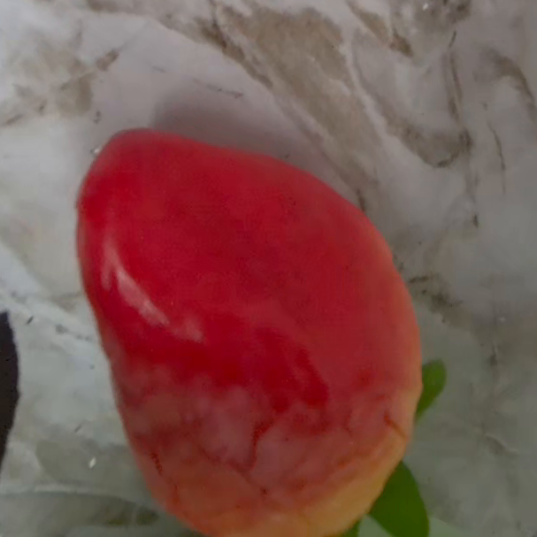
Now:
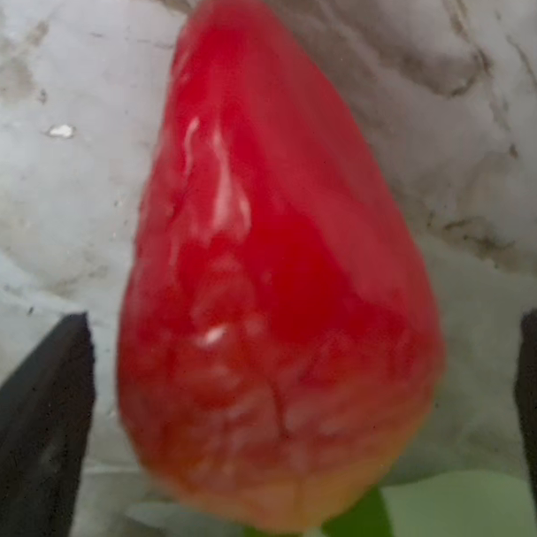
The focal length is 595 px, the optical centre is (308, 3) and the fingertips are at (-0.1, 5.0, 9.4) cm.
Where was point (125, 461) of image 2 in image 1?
[81, 481]
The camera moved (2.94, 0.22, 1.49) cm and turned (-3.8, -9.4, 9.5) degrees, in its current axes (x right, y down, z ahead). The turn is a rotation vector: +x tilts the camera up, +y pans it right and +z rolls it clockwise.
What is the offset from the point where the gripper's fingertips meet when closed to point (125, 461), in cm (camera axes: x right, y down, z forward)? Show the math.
Match in image 1: (81, 481)
Lens distortion: small
With the camera's turn undone = (81, 481) rotated by (3.8, 9.4, -9.5) degrees = (265, 424)
Shift in x = 265 - 125 = 140 px
Pixels from centre = 265 - 308 = -43 px
Depth = (focal length × move right - pixels from centre × move ahead) / shift = (595 × 2.94 - (-43) × 1.49) / 140 = (1749.3 - (-64.07)) / 140 = 1813.37 / 140 = 13.0 cm
Right of the camera ≈ -4.0 cm
Down from the camera ≈ 9.4 cm
Offset = (right, down, depth) - fingertips = (-4.0, 9.4, 13.0) - (-0.1, 5.0, 9.4) = (-3.9, 4.4, 3.6) cm
Would the fingertips close on that exact spot? no
